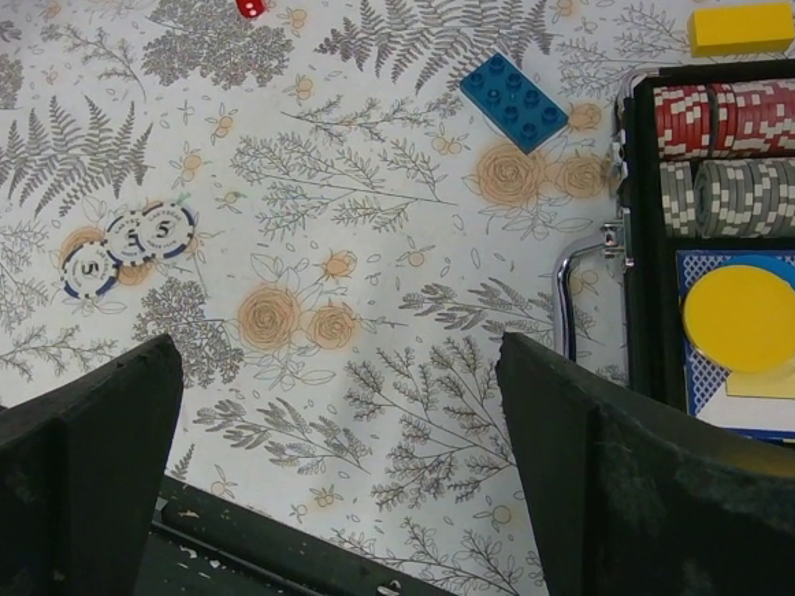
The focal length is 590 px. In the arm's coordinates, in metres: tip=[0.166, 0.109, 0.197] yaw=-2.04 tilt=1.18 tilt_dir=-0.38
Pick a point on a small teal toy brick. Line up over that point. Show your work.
Small teal toy brick: pixel (504, 93)
Going straight down, the gripper lands at: (424, 405)
Offset right in the picture ≈ 0.058 m
Offset up in the picture ≈ 0.185 m
Picture right, in the arm's axes = (cos(yaw), sin(yaw)) = (cos(-2.04), sin(-2.04)) = (-0.452, -0.892)
Picture up, in the arm's axes = (-sin(yaw), cos(yaw)) = (0.892, -0.452)
Move = offset right · picture right + offset up · picture up = 0.058 · (-0.452, -0.892) + 0.185 · (0.892, -0.452) = (0.139, -0.135) m
Goal = tip + move = (0.166, 0.109) + (0.139, -0.135) = (0.305, -0.026) m
Distance to move = √(0.139² + (-0.135)²) = 0.194 m
Lined up before moving (within 0.02 m)? 0.194 ≥ 0.02, so no
